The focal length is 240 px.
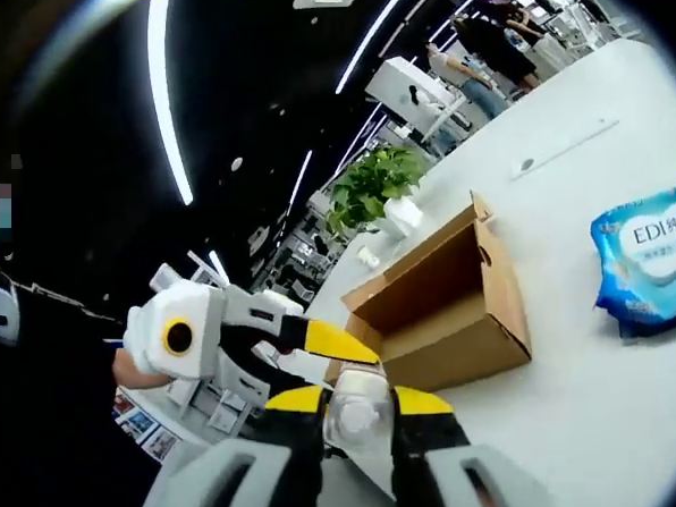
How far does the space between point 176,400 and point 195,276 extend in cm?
118.8

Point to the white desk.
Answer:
[575, 382]

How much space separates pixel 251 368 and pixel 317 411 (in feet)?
0.37

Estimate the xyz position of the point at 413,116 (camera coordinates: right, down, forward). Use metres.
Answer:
(1.664, -3.257, 4.726)

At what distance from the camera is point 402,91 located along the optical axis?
14.483ft

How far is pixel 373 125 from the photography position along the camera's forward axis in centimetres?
535.0

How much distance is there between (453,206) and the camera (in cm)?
58.3

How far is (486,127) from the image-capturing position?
2.480 ft

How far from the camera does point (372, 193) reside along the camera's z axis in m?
0.69

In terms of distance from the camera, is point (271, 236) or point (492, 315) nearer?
point (492, 315)

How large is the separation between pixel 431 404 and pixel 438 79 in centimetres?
657.5

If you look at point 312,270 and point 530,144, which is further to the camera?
point 312,270

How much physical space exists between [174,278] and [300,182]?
3.75 meters

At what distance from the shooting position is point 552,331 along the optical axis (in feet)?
0.49

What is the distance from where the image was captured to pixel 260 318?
164 millimetres

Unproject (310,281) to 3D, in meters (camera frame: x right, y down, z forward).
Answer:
(-0.603, 0.610, 5.131)

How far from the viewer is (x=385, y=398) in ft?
0.29

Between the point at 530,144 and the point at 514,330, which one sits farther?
the point at 530,144
